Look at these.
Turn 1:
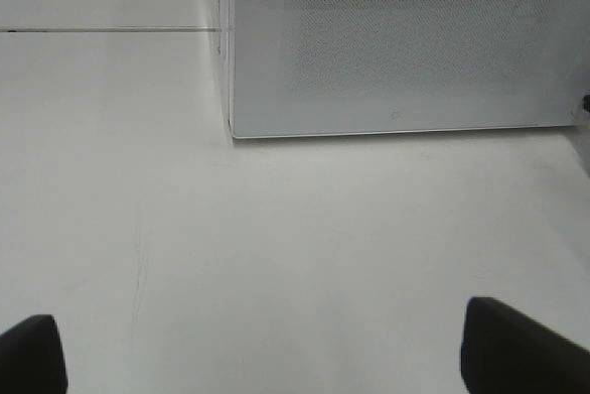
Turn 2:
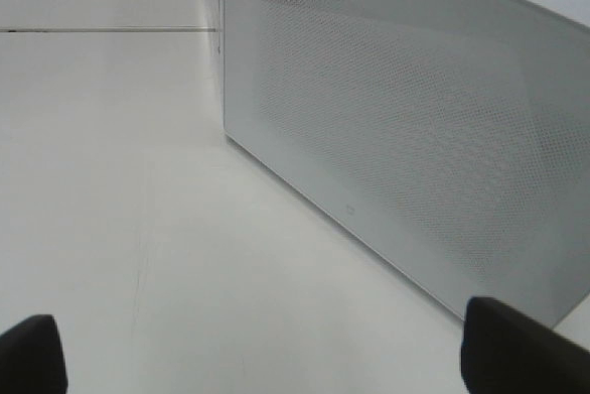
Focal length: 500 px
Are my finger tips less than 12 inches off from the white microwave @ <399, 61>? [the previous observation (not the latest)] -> no
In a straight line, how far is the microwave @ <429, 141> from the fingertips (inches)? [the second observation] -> 10.0 inches
